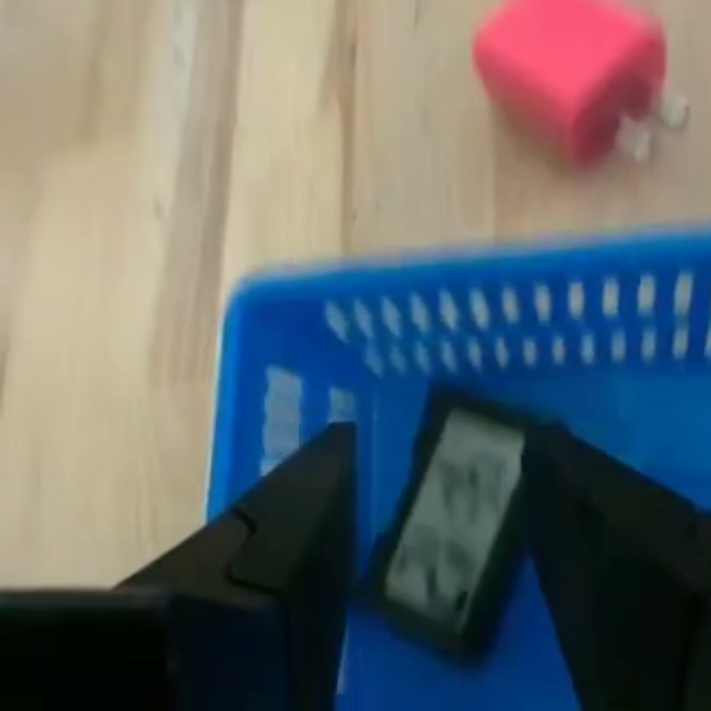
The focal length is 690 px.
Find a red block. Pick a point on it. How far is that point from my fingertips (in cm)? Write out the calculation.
Where the fingertips would meet: pixel (437, 447), depth ≈ 10.9 cm
Red block: pixel (569, 50), depth ≈ 17.5 cm
Forward = object depth − fingertip depth = 17.5 − 10.9 = 6.6 cm
Right of the fingertips ≈ 4.0 cm
Down from the fingertips ≈ -9.0 cm
Total distance = √(forward² + right² + down²) = √(6.6² + 4.0² + (-9.0)²) = 11.9 cm
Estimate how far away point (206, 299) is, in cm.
23.8
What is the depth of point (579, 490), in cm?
8.0
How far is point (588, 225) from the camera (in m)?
0.19
